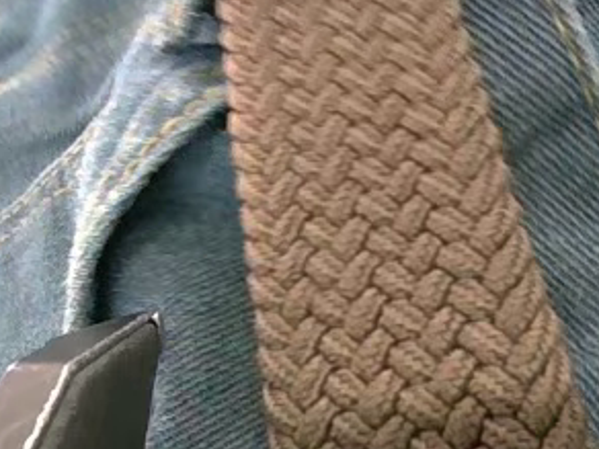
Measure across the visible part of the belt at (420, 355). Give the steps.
True size ≈ 3.2 cm
Edge pixels: (266, 403), (554, 314)
Size in pixels = √((554 − 266)² + (403 − 314)²) = 301 px
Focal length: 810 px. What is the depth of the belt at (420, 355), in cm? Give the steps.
Depth = focal length × true size / size in pixels = 810 × 3.2 / 301 = 8.6 cm
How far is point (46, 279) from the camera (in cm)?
16.5
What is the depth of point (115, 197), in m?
0.135
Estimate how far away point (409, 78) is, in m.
0.103
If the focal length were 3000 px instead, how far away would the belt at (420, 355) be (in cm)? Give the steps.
Depth = focal length × true size / size in pixels = 3000 × 3.2 / 301 = 31.9 cm
